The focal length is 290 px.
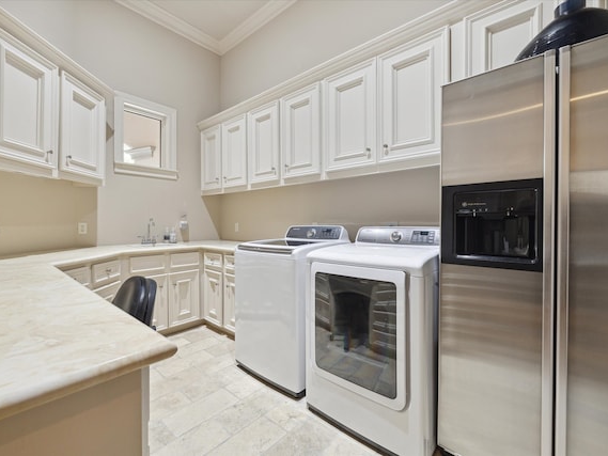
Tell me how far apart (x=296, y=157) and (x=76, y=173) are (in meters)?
1.76

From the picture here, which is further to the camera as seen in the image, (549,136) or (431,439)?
(431,439)

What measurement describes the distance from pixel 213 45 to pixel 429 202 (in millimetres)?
3519

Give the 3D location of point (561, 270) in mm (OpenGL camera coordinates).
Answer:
(969, -160, -1108)

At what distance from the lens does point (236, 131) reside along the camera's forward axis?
321 centimetres

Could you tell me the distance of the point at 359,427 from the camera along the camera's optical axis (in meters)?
1.60

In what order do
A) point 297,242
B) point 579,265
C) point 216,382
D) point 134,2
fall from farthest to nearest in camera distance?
point 134,2, point 297,242, point 216,382, point 579,265

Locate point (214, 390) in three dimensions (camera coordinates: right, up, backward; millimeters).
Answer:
(-625, -1132, -2050)

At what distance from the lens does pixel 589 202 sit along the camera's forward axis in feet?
3.50

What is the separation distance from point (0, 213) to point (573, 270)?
3480mm

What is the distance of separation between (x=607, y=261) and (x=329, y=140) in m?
1.76

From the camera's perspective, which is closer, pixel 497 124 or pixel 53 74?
pixel 497 124

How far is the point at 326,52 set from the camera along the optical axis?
2.85 m

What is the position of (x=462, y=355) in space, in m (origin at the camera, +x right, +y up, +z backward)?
(0.72, -0.58, -1.34)

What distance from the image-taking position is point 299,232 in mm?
2711

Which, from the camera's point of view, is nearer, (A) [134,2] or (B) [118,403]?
(B) [118,403]

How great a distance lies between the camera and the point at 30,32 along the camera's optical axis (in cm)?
181

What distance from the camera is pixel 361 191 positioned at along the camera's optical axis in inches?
100.0

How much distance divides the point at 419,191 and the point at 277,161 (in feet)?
4.23

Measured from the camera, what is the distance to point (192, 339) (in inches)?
115

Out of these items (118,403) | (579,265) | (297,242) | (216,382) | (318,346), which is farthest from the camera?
(297,242)

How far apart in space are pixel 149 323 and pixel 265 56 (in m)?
3.32

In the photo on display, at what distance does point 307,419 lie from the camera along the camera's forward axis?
1770 mm
